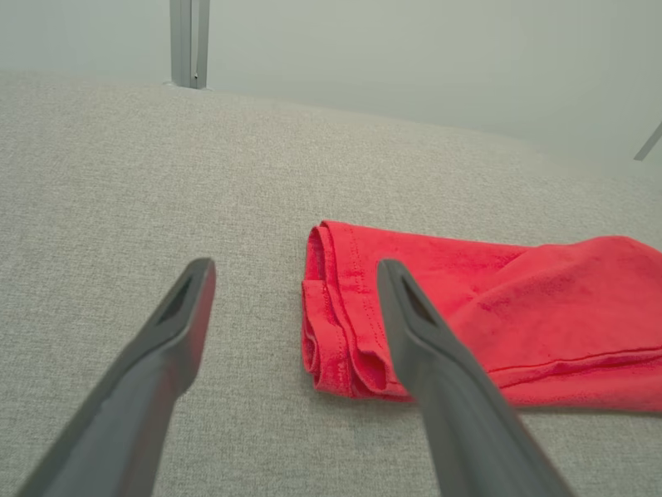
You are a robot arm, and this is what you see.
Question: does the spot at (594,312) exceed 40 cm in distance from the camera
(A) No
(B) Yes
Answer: (A) No

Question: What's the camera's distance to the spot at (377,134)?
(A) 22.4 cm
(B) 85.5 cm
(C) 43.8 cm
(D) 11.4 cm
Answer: (C) 43.8 cm

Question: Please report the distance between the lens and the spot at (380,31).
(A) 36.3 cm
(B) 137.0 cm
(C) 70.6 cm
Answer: (C) 70.6 cm

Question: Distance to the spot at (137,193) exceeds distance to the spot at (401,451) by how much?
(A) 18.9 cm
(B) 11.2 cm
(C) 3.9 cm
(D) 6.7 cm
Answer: (D) 6.7 cm

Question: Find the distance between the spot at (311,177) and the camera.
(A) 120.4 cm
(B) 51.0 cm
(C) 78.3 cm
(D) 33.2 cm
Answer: (D) 33.2 cm

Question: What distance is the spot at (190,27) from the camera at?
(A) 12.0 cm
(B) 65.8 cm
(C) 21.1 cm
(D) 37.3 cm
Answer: (B) 65.8 cm

